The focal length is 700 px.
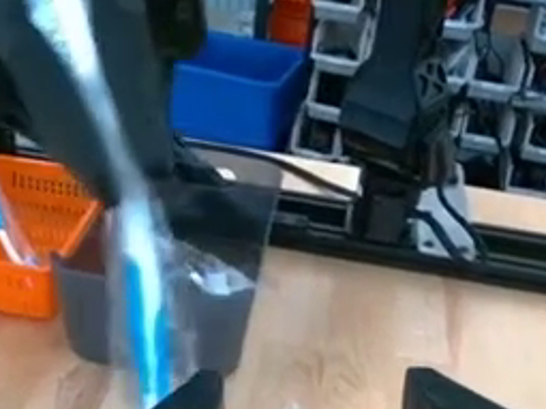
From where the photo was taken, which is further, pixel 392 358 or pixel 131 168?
pixel 392 358

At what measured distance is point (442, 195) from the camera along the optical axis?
25.22 inches

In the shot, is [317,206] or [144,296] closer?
[144,296]

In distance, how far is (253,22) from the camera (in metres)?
2.646

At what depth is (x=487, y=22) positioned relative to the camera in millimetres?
2141

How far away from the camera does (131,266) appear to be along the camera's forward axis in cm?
14.2

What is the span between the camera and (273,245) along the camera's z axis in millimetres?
631

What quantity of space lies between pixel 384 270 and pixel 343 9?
164.3cm

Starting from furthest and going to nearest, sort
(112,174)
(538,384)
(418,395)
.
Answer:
(538,384)
(112,174)
(418,395)

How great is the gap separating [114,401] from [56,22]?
1.134 feet

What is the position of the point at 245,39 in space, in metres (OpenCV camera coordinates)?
(-0.090, -0.511, 2.237)

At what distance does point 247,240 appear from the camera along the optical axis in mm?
612

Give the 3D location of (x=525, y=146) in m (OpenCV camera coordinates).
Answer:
(0.780, -0.174, 2.205)

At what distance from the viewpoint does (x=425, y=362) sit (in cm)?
51.4

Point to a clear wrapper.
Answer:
(142,279)

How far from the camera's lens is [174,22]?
0.193m

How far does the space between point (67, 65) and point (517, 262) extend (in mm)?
550

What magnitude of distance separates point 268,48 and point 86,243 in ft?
5.872
